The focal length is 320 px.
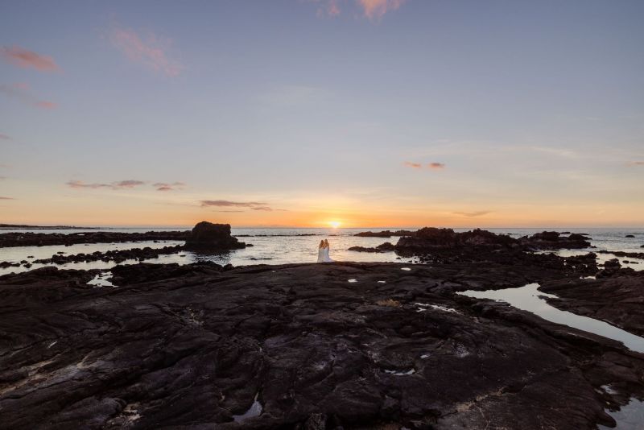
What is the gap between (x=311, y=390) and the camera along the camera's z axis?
1098cm

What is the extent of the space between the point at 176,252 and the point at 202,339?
64960 millimetres

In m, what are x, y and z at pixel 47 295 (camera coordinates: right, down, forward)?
(-18.35, 5.42, 21.56)

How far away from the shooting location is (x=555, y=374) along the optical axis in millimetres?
12352

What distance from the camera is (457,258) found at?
55.8m

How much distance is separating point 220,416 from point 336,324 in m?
8.32

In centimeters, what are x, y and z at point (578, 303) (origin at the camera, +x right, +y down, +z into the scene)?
(1812, 629, 2277)

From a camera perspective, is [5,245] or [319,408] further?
[5,245]

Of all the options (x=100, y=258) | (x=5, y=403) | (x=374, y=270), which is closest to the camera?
(x=5, y=403)

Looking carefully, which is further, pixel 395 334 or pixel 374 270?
pixel 374 270

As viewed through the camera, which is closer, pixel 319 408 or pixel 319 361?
pixel 319 408

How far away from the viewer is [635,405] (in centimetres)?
1038

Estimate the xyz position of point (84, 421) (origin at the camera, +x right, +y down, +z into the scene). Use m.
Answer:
(-6.58, 5.73, 8.95)

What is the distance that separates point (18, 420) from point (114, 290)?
16.2 metres

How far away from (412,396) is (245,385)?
226 inches

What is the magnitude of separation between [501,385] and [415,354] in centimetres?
333

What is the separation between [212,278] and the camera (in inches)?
1102

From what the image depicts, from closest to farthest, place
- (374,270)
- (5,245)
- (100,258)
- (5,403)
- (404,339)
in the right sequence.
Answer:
(5,403) < (404,339) < (374,270) < (100,258) < (5,245)

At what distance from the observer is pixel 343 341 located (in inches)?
591

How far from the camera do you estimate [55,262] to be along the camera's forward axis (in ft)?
157

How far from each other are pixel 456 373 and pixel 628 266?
157 ft

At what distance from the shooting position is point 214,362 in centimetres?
1272

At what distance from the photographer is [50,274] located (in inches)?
1198
